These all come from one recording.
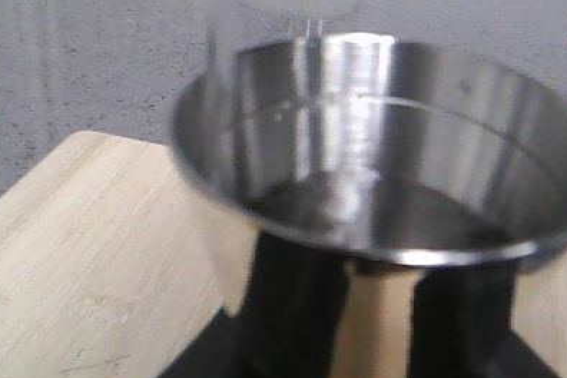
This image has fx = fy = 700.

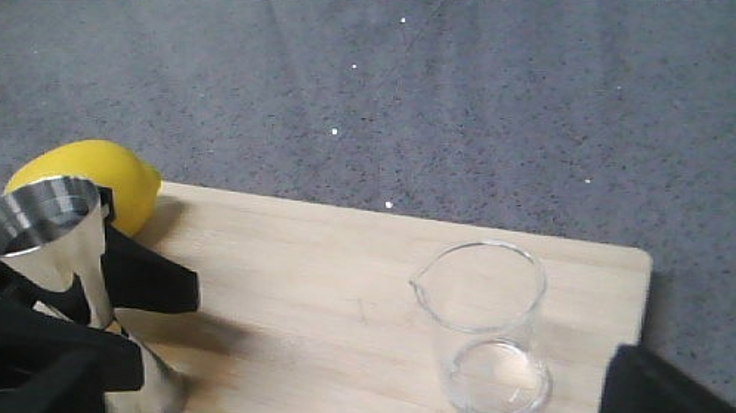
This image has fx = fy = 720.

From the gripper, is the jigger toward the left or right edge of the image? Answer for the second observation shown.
left
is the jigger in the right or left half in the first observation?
right
